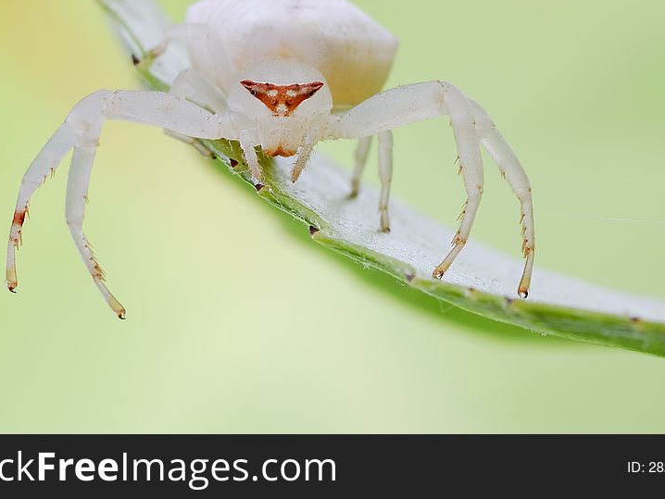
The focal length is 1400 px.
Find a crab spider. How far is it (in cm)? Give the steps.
Position in the image: (281, 106)
Opposite edges: (69, 114), (484, 110)
Apparent size = sqrt((484 - 69)^2 + (114 - 110)^2) = 415 px
True size ≈ 1.5 cm
Distance = focal length * true size / apparent size = 1400 * 1.5 / 415 = 5.1 cm
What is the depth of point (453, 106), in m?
0.049
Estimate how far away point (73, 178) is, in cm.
4.9
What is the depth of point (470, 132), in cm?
4.9
